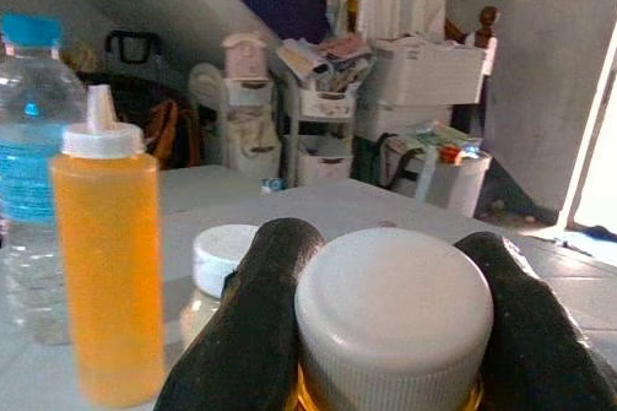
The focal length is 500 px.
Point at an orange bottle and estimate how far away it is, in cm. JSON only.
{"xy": [104, 176], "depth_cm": 24.7}
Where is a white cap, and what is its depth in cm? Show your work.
Location: (395, 307)
Edge pixels: (295, 305), (480, 363)
Apparent size = √((480 − 295)² + (363 − 305)²) = 194 px
Physical size ≈ 2.6 cm
Depth = focal length × physical size ÷ apparent size = 500 × 2.6 ÷ 194 = 6.7 cm
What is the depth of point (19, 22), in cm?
29.1
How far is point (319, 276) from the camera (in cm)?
7.0
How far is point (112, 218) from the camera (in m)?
0.254
